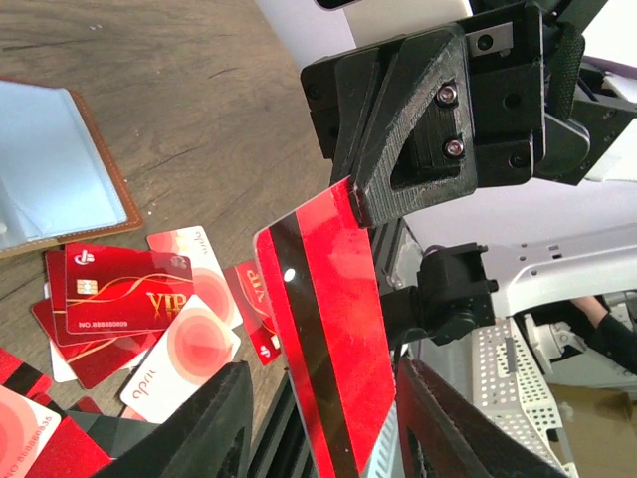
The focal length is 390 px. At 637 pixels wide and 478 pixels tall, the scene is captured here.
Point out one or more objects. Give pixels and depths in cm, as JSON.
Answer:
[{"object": "red black-striped card", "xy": [323, 340], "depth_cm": 10.1}, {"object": "open card holder", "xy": [55, 169], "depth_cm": 22.5}, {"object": "table", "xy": [200, 90], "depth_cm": 38.6}]

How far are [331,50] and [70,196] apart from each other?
521 millimetres

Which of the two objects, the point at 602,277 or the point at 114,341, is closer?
the point at 114,341

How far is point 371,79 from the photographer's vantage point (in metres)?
0.145

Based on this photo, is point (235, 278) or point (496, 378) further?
point (496, 378)

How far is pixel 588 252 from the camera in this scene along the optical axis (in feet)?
1.162

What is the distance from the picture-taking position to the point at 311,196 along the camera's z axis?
0.491 meters

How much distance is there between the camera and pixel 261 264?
81 mm

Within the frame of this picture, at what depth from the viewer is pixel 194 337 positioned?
270mm

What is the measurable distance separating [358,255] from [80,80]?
27.1cm

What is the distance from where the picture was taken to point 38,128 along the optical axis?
225 mm

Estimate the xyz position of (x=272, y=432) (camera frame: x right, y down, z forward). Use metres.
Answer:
(-0.040, 0.149, 0.305)

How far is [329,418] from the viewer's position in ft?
0.339

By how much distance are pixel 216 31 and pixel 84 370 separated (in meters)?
0.402

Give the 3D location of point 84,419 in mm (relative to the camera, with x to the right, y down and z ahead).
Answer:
(-122, 91, 197)

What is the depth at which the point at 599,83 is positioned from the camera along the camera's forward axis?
9.88 inches

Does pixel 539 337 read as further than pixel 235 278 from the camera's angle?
Yes

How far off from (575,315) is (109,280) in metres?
1.478
